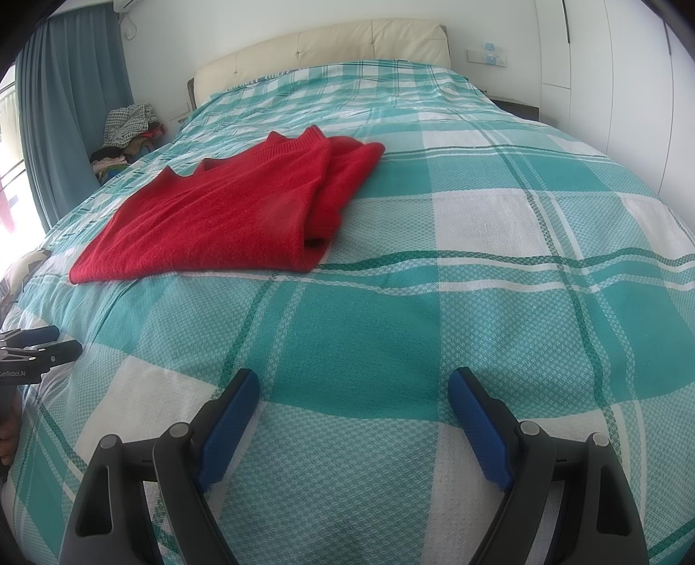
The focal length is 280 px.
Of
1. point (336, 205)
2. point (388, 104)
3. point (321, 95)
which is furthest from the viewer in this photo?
point (321, 95)

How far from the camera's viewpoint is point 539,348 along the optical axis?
10.2cm

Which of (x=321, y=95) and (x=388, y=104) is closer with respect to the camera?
(x=388, y=104)

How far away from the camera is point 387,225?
188 mm

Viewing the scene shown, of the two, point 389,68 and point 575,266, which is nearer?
point 575,266

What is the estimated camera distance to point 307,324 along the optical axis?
130mm

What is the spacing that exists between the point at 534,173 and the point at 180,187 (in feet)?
1.498

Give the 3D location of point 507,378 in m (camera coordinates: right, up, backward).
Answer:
(0.068, -0.040, -0.098)

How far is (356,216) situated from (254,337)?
118 mm

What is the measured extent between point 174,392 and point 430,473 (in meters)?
0.118

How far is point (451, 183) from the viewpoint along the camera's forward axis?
0.210 metres

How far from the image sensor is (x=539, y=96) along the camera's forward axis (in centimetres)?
118.2

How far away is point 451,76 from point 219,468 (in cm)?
150.4

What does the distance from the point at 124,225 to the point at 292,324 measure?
1.069ft

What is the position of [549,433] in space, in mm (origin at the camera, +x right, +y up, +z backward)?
(79, -58, -75)

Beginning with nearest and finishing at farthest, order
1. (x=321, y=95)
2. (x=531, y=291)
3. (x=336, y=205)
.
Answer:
(x=531, y=291), (x=336, y=205), (x=321, y=95)

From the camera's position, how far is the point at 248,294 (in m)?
0.153

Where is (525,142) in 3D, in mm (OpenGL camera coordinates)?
(204, 166, -244)

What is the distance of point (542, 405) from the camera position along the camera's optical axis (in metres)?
0.085

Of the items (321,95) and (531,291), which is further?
(321,95)

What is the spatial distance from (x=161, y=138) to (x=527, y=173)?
2.641 meters

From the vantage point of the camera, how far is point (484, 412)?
7.3 centimetres

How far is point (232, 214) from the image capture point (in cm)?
20.5
